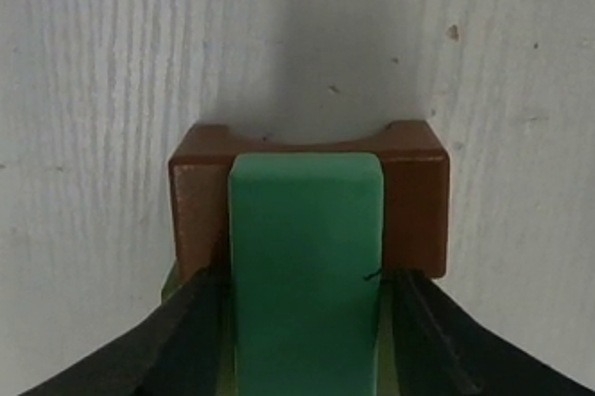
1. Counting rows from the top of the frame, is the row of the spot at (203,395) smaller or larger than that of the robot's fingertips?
The row number is larger for the spot at (203,395).
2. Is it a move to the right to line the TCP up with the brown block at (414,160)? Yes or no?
Yes
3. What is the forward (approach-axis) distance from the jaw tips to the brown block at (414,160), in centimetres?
About 1.6 cm along the axis.
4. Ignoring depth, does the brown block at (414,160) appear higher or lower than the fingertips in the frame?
The brown block at (414,160) is higher in the frame.
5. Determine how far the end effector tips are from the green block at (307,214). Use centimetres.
About 1.9 cm from the green block at (307,214).
